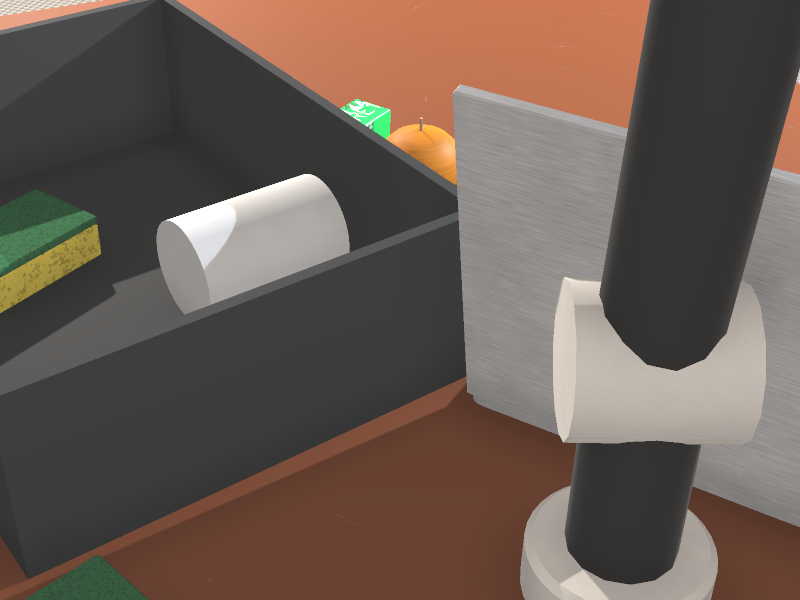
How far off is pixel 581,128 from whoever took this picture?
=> 57.7 cm.
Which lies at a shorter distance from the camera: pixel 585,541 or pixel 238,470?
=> Pixel 585,541.
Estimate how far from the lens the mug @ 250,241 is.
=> 77.1 cm.
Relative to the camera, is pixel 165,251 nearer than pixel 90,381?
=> No.
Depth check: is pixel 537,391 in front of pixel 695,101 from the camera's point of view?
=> No.
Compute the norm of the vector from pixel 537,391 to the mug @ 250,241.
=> 20.1 cm.
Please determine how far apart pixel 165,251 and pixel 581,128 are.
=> 32.4 cm.
